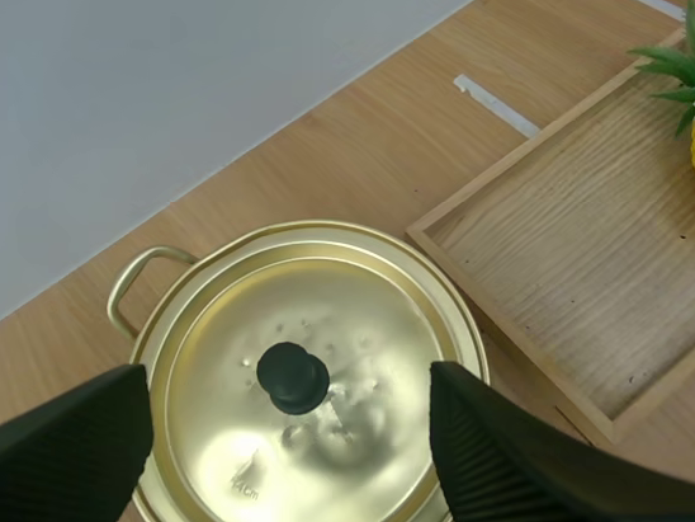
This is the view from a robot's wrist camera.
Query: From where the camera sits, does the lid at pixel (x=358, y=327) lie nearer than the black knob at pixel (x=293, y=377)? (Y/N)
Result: N
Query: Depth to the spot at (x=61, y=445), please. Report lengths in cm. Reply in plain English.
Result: Looking through the camera, the spot at (x=61, y=445) is about 8 centimetres away.
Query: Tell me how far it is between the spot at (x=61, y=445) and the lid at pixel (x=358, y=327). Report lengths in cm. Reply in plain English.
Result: The lid at pixel (x=358, y=327) lies at a distance from the spot at (x=61, y=445) of about 16 centimetres.
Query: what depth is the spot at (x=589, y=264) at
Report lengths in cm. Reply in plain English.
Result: The spot at (x=589, y=264) is at a depth of 30 centimetres.
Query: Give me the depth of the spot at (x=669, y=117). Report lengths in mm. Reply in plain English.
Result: Along the camera's viewing axis, the spot at (x=669, y=117) is 335 millimetres out.
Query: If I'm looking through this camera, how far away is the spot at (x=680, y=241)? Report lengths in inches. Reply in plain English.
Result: In camera coordinates, the spot at (x=680, y=241) has a depth of 12 inches.
